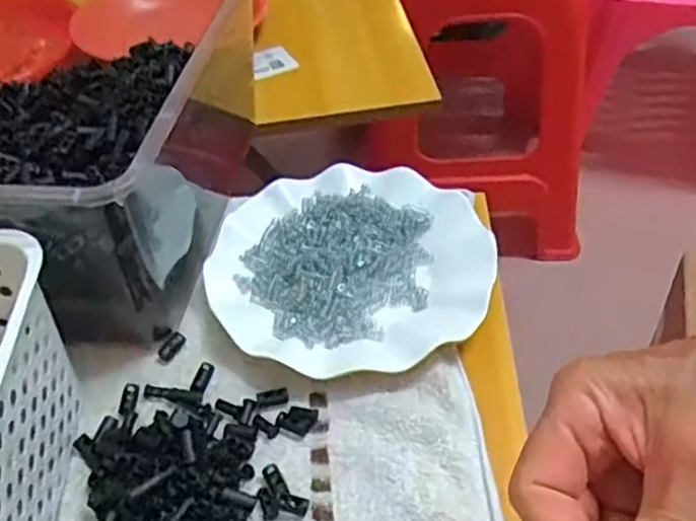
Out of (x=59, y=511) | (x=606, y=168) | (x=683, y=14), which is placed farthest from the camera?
(x=606, y=168)

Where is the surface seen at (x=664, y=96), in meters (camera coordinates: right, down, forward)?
(0.635, -0.329, 1.460)

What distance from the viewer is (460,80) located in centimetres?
147.1

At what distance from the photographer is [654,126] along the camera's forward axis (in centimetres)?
143.1

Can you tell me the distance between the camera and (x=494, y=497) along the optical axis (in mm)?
375

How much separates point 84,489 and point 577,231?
0.962 meters

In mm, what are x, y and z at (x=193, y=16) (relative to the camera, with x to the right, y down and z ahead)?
(-157, -247, 737)

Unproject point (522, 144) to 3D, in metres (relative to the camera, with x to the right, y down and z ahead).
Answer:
(0.367, -0.245, 1.532)

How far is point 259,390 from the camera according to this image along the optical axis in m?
0.431

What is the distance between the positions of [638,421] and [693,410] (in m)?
0.019

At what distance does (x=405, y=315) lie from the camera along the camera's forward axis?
0.456 meters

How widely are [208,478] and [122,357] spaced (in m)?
0.110

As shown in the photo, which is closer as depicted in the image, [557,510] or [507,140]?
[557,510]

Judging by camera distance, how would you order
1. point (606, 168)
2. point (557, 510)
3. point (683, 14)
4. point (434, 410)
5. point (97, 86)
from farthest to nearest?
point (606, 168) → point (683, 14) → point (97, 86) → point (434, 410) → point (557, 510)

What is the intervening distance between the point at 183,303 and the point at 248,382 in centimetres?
7.4

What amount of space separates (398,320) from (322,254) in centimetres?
7.0

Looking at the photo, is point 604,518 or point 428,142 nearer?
point 604,518

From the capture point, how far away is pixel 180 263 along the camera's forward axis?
48.2cm

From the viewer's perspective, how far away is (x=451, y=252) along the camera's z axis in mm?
482

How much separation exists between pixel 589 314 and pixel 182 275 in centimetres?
88.6

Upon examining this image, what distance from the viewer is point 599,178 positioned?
1212 mm

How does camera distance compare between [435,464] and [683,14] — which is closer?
[435,464]

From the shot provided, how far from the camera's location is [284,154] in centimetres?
113.6
